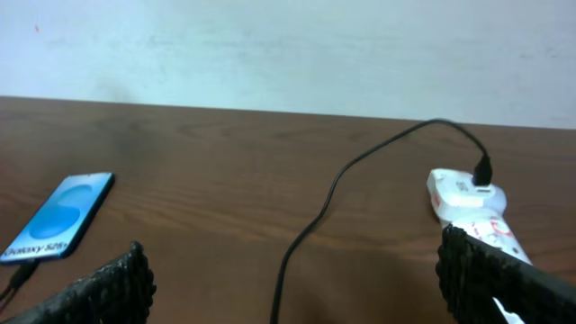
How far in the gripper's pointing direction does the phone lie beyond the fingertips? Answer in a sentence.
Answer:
The phone is 20.3 cm ahead.
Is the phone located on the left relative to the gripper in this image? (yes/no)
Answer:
yes
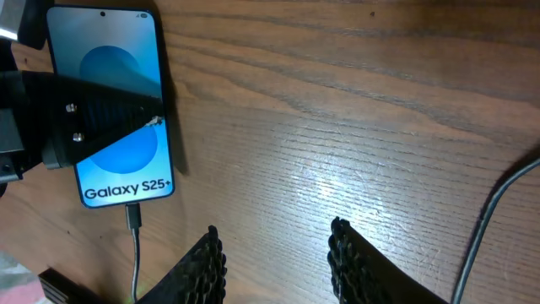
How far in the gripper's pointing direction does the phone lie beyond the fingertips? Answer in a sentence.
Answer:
The phone is 15.2 cm ahead.
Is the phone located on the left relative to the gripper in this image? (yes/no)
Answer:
yes
